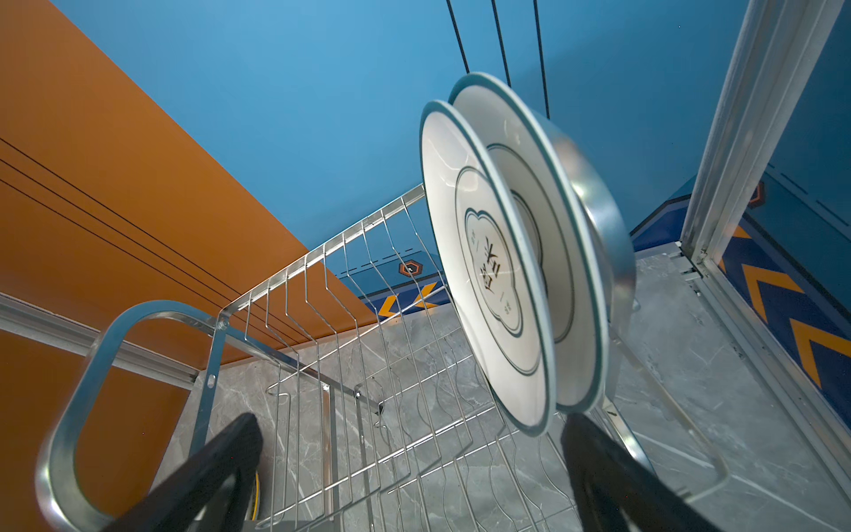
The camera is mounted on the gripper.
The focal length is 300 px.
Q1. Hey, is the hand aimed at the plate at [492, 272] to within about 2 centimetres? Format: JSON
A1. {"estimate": false}

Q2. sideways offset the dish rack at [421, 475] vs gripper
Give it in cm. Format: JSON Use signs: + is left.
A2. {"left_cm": -0.5}

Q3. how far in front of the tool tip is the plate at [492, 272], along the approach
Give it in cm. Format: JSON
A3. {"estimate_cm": 8.6}

